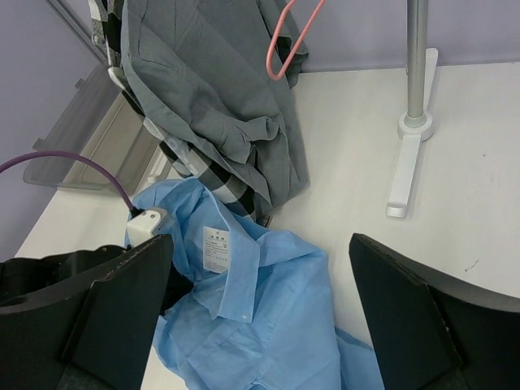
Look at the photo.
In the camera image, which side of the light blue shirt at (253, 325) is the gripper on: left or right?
right
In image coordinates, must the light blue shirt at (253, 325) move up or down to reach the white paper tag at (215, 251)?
up
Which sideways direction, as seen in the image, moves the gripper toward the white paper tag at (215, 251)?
left
